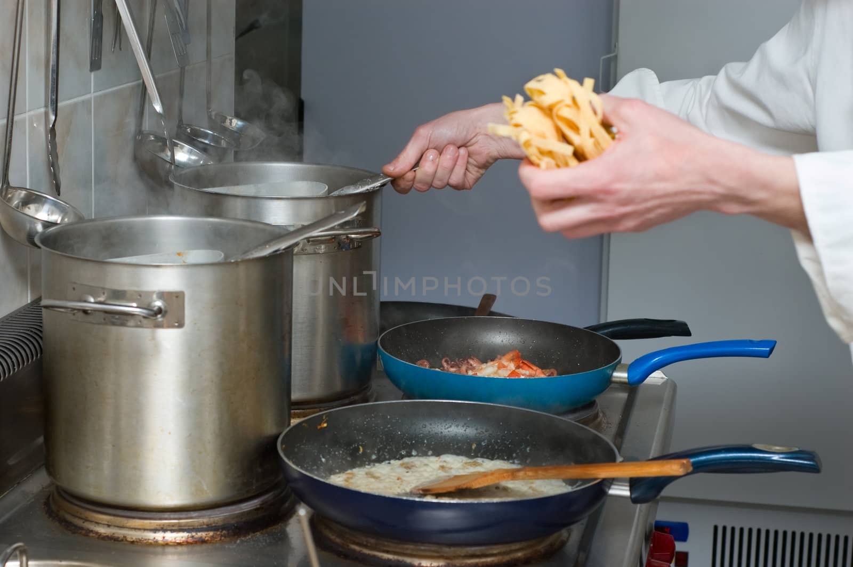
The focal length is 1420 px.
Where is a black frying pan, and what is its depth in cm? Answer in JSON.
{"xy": [474, 438], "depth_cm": 135.0}
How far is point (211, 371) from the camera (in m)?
1.165
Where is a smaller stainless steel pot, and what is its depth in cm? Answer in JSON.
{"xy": [165, 362], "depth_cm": 114.6}
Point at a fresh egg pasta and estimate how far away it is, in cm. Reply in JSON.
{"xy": [556, 121], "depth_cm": 111.4}
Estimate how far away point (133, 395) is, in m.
1.150
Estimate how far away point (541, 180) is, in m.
1.114
